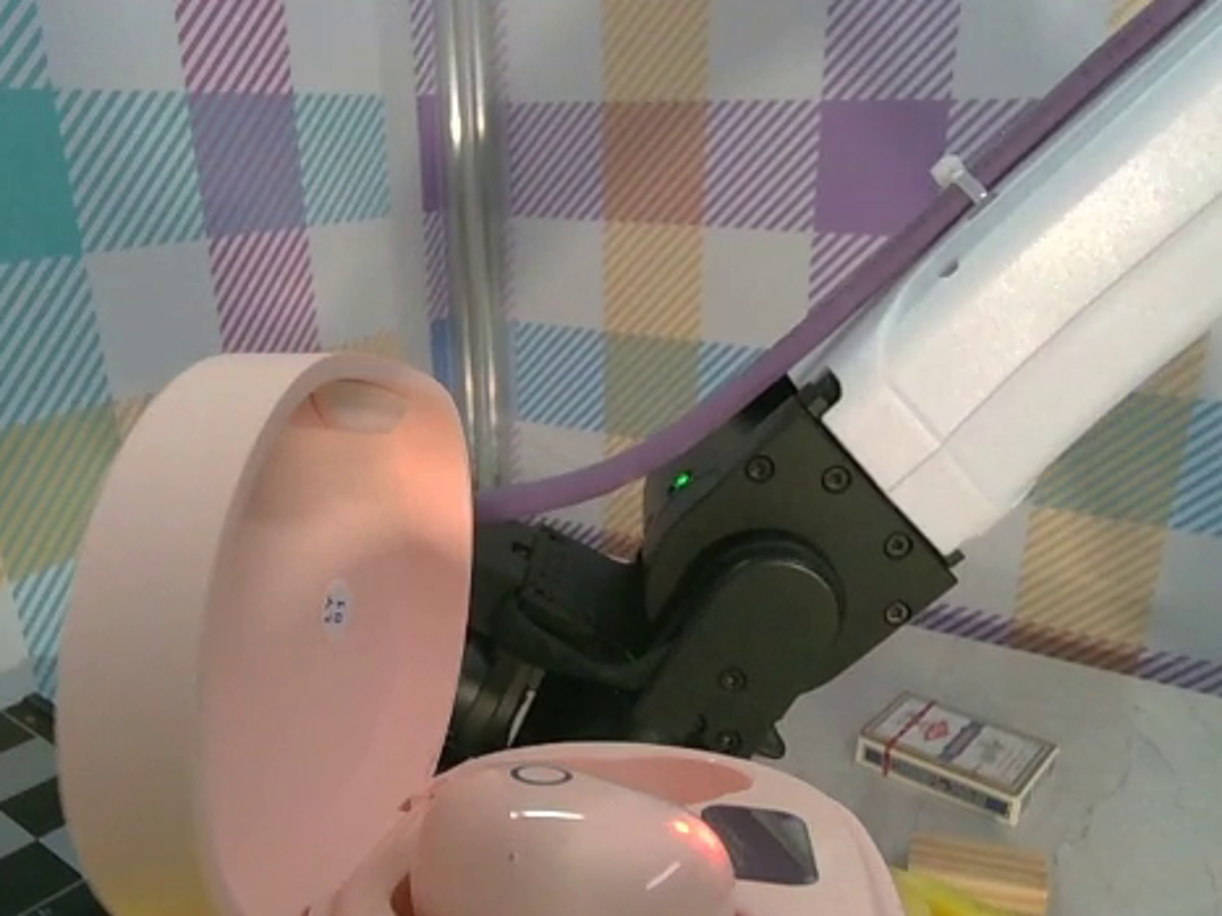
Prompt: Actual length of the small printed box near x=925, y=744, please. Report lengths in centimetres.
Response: I'd guess 8.9 centimetres.

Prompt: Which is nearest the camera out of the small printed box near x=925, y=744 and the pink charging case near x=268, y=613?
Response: The pink charging case, it seems.

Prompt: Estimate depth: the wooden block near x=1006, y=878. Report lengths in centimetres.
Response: Roughly 45.3 centimetres.

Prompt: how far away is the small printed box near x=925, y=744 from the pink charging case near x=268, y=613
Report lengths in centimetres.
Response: Around 52.0 centimetres.

